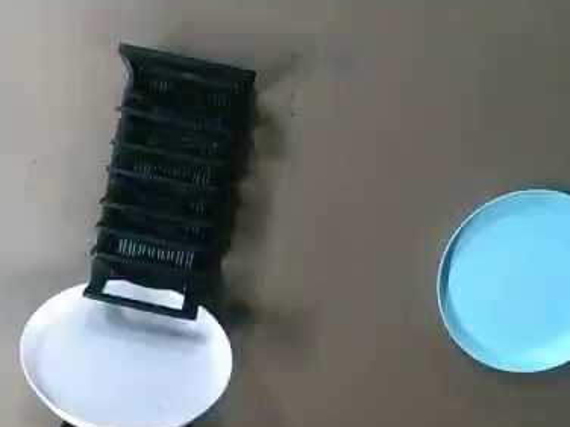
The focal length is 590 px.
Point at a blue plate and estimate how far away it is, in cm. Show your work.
Position in the image: (531, 270)
Edges: (530, 190), (530, 371)
Span in the image = 371 - 190 = 181 px
Actual span ≈ 18.5 cm
Distance from the camera = focal length * actual span / span in the image = 590 * 18.5 / 181 = 60.3 cm
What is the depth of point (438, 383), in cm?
61.3
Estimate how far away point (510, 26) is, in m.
0.561
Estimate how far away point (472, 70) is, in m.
0.568
